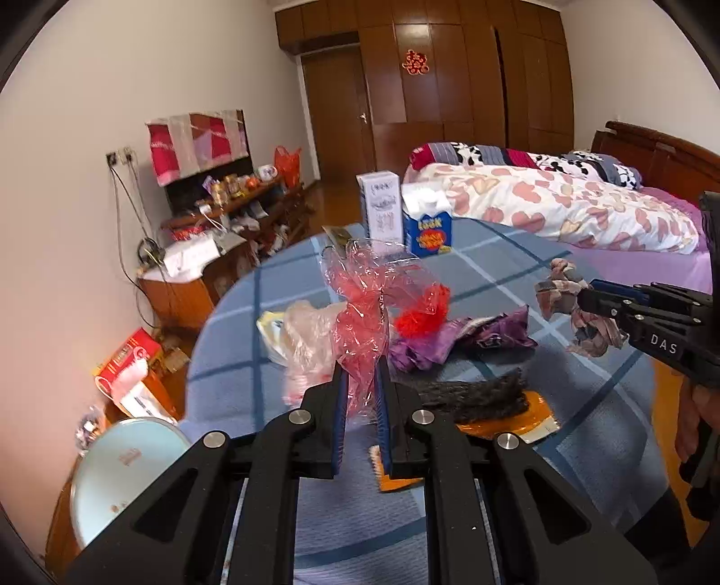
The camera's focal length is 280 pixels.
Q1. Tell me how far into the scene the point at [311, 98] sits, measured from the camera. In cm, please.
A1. Roughly 321.1 centimeters

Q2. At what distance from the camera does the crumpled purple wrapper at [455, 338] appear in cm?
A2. Roughly 24.4 centimeters

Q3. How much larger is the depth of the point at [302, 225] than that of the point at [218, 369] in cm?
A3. Roughly 189.1 centimeters

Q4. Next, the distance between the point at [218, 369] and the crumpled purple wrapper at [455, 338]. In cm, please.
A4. Roughly 24.8 centimeters

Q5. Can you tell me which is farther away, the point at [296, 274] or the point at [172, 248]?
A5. The point at [172, 248]

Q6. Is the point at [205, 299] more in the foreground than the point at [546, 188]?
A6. No

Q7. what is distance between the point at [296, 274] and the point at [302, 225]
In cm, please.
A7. Roughly 185.7 centimeters

